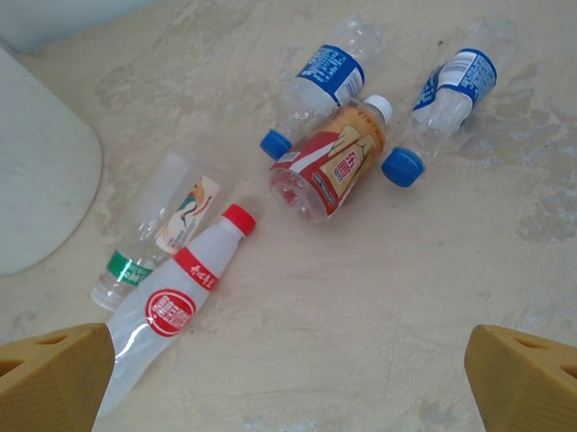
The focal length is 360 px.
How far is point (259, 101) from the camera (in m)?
0.40
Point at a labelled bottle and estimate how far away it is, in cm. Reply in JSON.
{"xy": [313, 177], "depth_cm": 26.8}
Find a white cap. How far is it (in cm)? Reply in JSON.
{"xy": [377, 101], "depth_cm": 32.4}
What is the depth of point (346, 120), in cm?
29.5
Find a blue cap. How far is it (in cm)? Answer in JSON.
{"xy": [403, 166], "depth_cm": 28.4}
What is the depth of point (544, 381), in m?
0.07
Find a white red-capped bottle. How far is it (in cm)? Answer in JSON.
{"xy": [159, 310], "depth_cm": 28.5}
